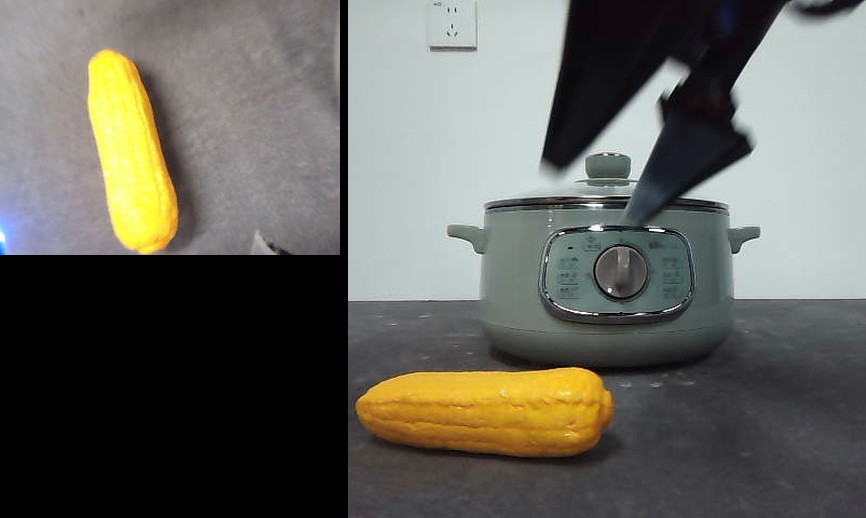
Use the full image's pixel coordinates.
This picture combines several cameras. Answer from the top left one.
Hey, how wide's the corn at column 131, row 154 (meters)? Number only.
0.039
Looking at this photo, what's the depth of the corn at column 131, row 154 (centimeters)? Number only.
23.0
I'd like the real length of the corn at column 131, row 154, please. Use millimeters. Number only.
130
